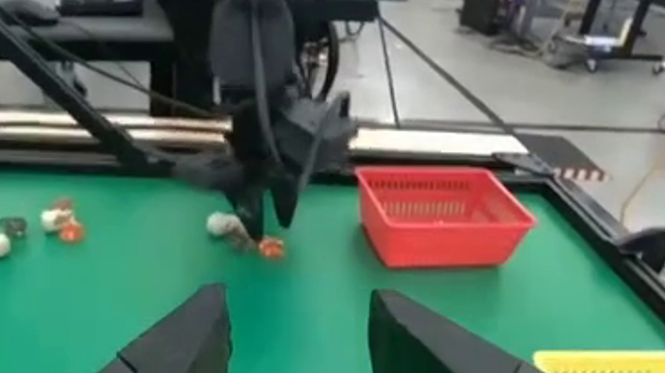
(1) What's the as-the-crow-flies distance from the point at (337, 262) to the point at (251, 192)?
1. 8.2 centimetres
2. 12.0 centimetres
3. 17.7 centimetres
Solution: 2
(2) how far away is the point at (137, 31) from the camera in this shot
1. 200.0 centimetres
2. 421.5 centimetres
3. 94.9 centimetres
Solution: 3
(3) What's the camera's distance to the point at (65, 291)?
1. 100.2 centimetres
2. 47.2 centimetres
Solution: 2
(4) Assess if the point at (251, 192) is at a larger distance from the camera than the point at (590, 278).
1. Yes
2. No
Solution: 2
(5) How far would I have to move to get from the point at (590, 278) to the point at (137, 31) in a straight line?
1. 75.5 centimetres
2. 138.8 centimetres
Solution: 1
